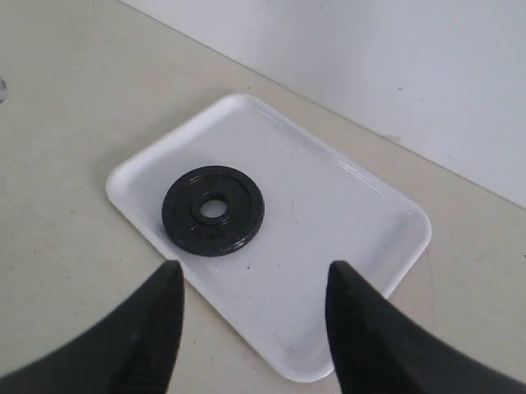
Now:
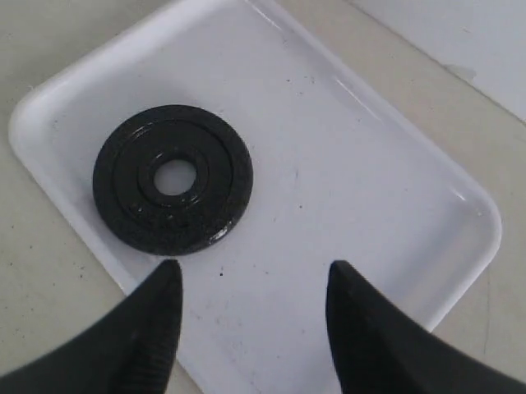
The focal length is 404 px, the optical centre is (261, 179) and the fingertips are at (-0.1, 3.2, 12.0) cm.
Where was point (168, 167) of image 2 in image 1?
[209, 203]
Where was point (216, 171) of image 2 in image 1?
[241, 202]
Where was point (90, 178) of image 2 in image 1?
[160, 211]
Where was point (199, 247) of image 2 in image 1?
[232, 250]
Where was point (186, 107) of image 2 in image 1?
[221, 167]
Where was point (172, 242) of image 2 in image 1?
[214, 247]
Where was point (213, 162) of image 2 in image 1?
[238, 198]
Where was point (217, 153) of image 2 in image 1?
[241, 192]
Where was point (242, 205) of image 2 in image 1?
[259, 223]
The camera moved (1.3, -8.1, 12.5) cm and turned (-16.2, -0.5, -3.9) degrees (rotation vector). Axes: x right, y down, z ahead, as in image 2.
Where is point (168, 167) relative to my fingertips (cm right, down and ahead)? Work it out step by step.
Same point in image 1: (209, 203)
Lens distortion: small
With the camera's turn undone = (209, 203) rotated by (16.2, 0.5, 3.9) degrees = (214, 84)
Shift in y = 84 - 167 = -83 px
Pixels from centre = 84 - 179 = -95 px
Depth = (focal length * move down - pixels from centre * move ahead) / shift = (404 * (-8.1) - (-95) * 12.5) / (-83) = (-3272.4 - (-1187.5)) / (-83) = -2084.9 / (-83) = 25.1 cm
Right of the camera = (x - centre x) * depth / focal length = (168 - 261) * 25.1 / 404 = -5.8 cm
Down from the camera = (y - centre y) * depth / focal length = (167 - 179) * 25.1 / 404 = -0.7 cm
From the fingertips = (right, down, depth) - fingertips = (-5.8, -0.7, 25.1) - (-0.1, 3.2, 12.0) = (-5.7, -3.9, 13.1) cm
Would closing now pinch that exact spot? no
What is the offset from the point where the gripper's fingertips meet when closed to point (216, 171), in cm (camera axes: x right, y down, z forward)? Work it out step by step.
Same point in image 1: (241, 202)
Lens distortion: small
With the camera's turn undone = (241, 202) rotated by (16.2, 0.5, 3.9) degrees = (247, 85)
Shift in y = 85 - 171 = -86 px
Pixels from centre = 85 - 179 = -94 px
Depth = (focal length * move down - pixels from centre * move ahead) / shift = (404 * (-8.1) - (-94) * 12.5) / (-86) = (-3272.4 - (-1175)) / (-86) = -2097.4 / (-86) = 24.4 cm
Right of the camera = (x - centre x) * depth / focal length = (216 - 261) * 24.4 / 404 = -2.7 cm
Down from the camera = (y - centre y) * depth / focal length = (171 - 179) * 24.4 / 404 = -0.5 cm
From the fingertips = (right, down, depth) - fingertips = (-2.7, -0.5, 24.4) - (-0.1, 3.2, 12.0) = (-2.6, -3.7, 12.4) cm
Would closing now pinch that exact spot? no
